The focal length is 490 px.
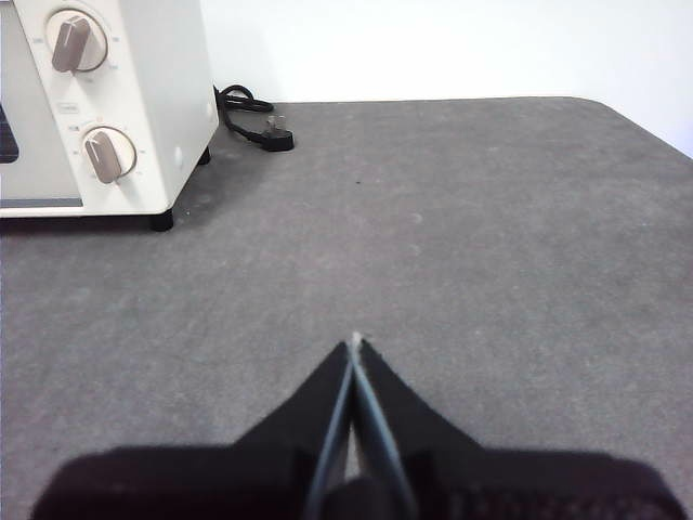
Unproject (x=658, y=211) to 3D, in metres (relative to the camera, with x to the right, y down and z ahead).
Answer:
(0.272, -0.042, 0.440)

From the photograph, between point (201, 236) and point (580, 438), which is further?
point (201, 236)

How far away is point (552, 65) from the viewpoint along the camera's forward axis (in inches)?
27.72

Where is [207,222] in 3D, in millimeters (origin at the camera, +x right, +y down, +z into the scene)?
(-128, -31, 424)

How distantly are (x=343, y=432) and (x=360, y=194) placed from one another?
37.6 centimetres

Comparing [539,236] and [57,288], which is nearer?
[57,288]

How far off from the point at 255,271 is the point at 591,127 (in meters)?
0.495

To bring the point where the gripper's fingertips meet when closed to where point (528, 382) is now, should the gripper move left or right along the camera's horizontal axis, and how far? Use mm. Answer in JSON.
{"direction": "right", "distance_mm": 98}

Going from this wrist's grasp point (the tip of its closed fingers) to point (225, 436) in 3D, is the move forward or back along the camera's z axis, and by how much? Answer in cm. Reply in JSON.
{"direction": "forward", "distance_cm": 11.3}

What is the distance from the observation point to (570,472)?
55mm

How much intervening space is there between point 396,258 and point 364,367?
0.272 meters

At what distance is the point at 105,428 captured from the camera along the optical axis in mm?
250

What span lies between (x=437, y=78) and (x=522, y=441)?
0.585m

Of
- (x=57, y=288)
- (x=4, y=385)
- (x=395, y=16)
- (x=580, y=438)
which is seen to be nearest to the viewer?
(x=580, y=438)

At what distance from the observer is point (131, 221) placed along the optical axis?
16.68 inches

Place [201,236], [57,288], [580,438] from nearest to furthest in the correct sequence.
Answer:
[580,438], [57,288], [201,236]

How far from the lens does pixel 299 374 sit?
11.07 inches

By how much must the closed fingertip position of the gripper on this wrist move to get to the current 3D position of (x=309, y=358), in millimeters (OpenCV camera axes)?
(-27, 34, 158)

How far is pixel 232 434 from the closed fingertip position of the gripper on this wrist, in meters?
0.144

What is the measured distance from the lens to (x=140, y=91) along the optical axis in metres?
0.332

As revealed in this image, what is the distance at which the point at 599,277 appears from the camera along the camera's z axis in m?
0.357

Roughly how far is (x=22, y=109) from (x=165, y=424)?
23.8 cm

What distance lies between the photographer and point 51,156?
13.77 inches

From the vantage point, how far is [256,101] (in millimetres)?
676

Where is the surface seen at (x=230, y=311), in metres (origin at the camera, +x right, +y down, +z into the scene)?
(-0.084, 0.035, 0.327)

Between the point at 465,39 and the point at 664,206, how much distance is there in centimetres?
37.0
